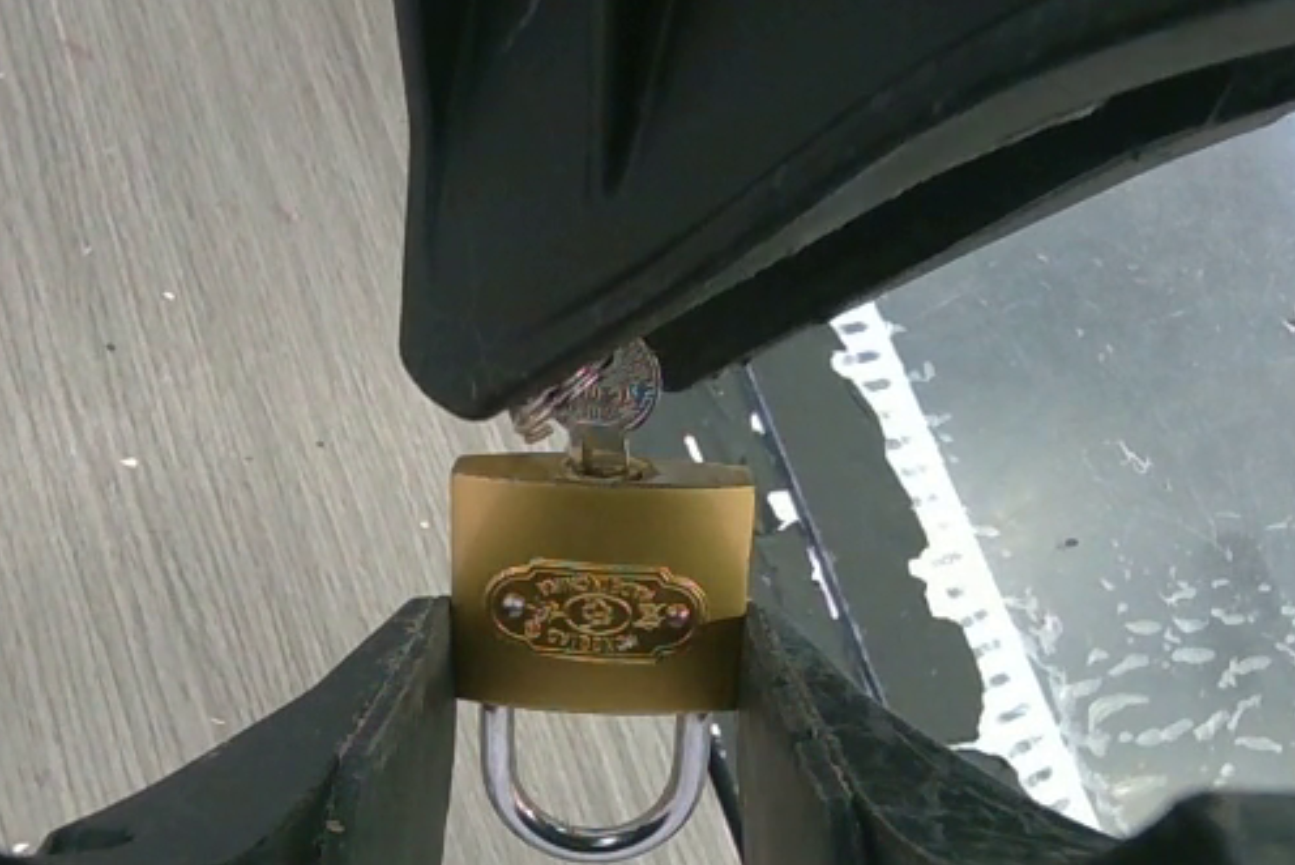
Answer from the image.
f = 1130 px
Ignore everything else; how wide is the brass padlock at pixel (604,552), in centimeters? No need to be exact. 4
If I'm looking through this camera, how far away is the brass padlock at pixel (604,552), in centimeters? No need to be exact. 13
